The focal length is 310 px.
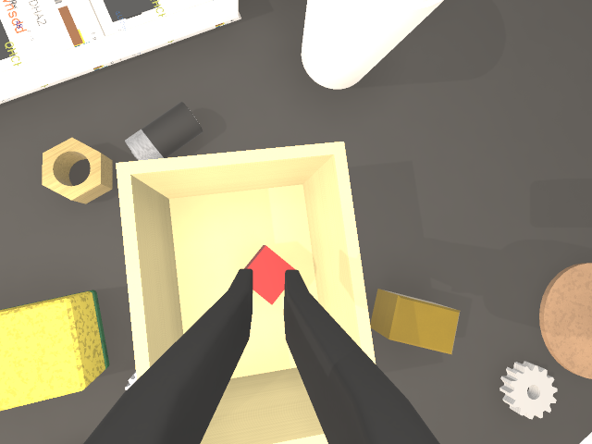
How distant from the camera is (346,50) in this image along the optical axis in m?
0.20

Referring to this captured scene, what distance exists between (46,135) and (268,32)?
0.19 metres

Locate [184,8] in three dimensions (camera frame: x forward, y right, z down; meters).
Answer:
(0.216, -0.081, -0.153)

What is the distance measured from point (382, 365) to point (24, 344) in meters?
0.25

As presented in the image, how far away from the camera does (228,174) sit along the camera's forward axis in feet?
0.59

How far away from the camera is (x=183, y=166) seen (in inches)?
6.04

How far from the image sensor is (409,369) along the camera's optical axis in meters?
0.26

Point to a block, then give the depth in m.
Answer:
[268,274], 0.212 m

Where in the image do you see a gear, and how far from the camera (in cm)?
(536,392), 27.1 cm

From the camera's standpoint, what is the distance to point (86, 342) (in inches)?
7.56

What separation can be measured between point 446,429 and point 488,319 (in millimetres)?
95

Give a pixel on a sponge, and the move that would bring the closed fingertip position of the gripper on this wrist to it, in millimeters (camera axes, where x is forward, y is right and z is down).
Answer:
[11,357], offset (56, -161, 55)

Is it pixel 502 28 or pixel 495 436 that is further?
pixel 502 28

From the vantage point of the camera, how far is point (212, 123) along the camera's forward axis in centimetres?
24.4

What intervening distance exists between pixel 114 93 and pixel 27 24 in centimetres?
6.3

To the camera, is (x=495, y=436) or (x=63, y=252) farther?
(x=495, y=436)

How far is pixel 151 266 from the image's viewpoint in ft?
0.54

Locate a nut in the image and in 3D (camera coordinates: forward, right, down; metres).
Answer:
[63, 165], at (0.212, -0.170, -0.042)

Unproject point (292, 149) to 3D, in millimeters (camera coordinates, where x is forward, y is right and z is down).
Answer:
(164, -3, -39)

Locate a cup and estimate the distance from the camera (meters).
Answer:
[355, 36], 0.187 meters

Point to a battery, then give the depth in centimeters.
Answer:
[165, 134], 21.2 centimeters

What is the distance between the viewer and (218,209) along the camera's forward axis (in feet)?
0.78

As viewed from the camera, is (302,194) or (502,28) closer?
(302,194)
